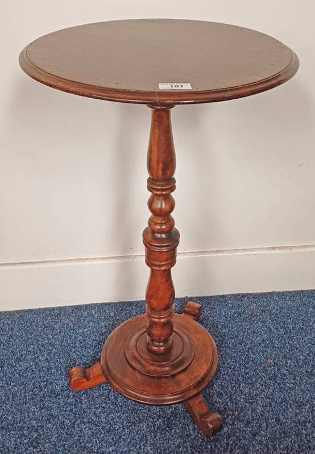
- distance camera to the circular table top @ (160, 62): 1.2m
- width of the circular base platform @ (158, 384) in scene: 0.2m
- object width the table leg @ (160, 332): 0.3m
- true length of the circular table top @ (160, 62): 0.4m
- the table leg @ (160, 332) depth estimate: 1.5m
